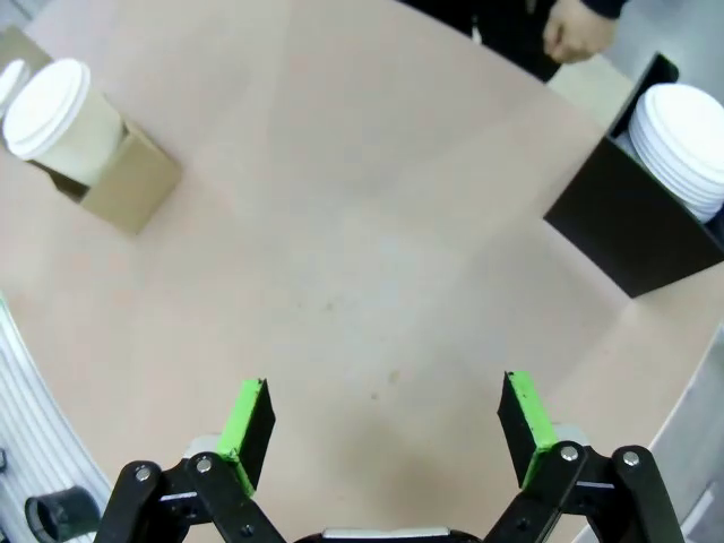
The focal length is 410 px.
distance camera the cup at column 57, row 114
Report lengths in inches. 8.9
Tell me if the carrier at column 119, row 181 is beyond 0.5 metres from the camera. No.
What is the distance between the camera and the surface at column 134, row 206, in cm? 35.3
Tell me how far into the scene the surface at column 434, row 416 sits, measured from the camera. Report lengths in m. 0.313
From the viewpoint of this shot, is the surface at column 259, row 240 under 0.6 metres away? Yes.
